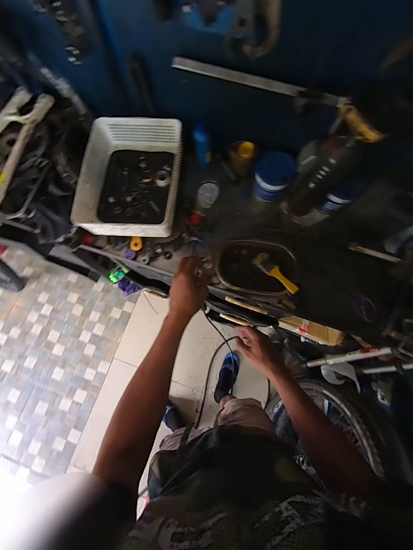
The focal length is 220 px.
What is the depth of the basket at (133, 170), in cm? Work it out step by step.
Opposite edges: (126, 118), (126, 236)
Actual size ≈ 33.7 cm
Size in pixels = 236 − 118 = 118 px
Distance from the camera = focal length × actual size / size in pixels = 220 × 33.7 / 118 = 62.8 cm
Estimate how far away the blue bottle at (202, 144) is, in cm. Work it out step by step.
Opposite edges: (199, 125), (206, 168)
Actual size ≈ 12.8 cm
Size in pixels = √((206 − 199)² + (168 − 125)²) = 44 px
Distance from the camera = focal length × actual size / size in pixels = 220 × 12.8 / 44 = 64.0 cm
